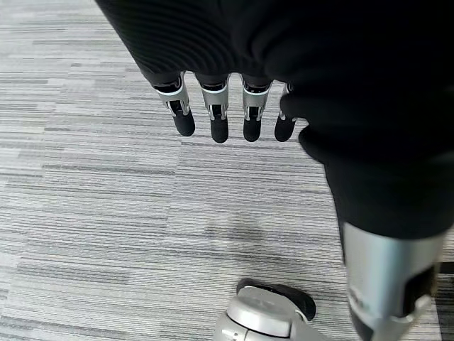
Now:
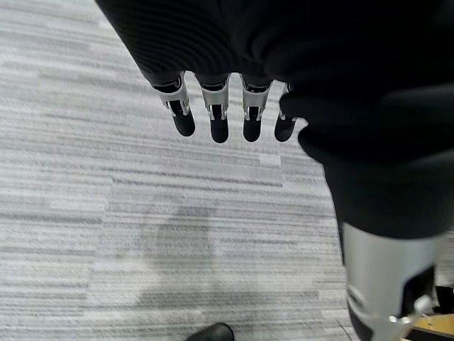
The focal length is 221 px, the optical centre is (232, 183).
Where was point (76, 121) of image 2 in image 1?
[153, 100]
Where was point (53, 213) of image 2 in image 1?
[141, 167]
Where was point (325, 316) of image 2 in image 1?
hidden
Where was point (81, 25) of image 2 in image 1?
hidden
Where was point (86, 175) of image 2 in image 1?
[162, 139]
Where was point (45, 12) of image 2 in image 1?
hidden
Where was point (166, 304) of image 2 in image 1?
[225, 237]
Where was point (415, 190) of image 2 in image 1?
on the gripper
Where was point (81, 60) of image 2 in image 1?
hidden
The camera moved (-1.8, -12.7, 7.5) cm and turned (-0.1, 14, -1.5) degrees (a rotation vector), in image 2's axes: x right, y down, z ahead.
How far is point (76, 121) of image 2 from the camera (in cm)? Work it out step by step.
Match in image 1: (153, 100)
Lens distortion: small
Corrected for the turn = (153, 100) rotated by (0.1, -14, 1.5) degrees = (87, 86)
Disparity in y = 86 - 121 = -35 px
Pixels from centre = 86 - 183 = -97 px
Depth = (focal length * move down - pixels from centre * move ahead) / disparity = (221 * (-12.7) - (-97) * 7.5) / (-35) = (-2806.7 - (-727.5)) / (-35) = -2079.2 / (-35) = 59.4 cm
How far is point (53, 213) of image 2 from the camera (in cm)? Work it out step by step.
Match in image 1: (141, 167)
Lens distortion: small
Corrected for the turn = (141, 167) rotated by (0.1, -14, 1.5) degrees = (70, 161)
Disparity in y = 161 - 213 = -52 px
Pixels from centre = 161 - 183 = -22 px
Depth = (focal length * move down - pixels from centre * move ahead) / disparity = (221 * (-12.7) - (-22) * 7.5) / (-52) = (-2806.7 - (-165)) / (-52) = -2641.7 / (-52) = 50.8 cm
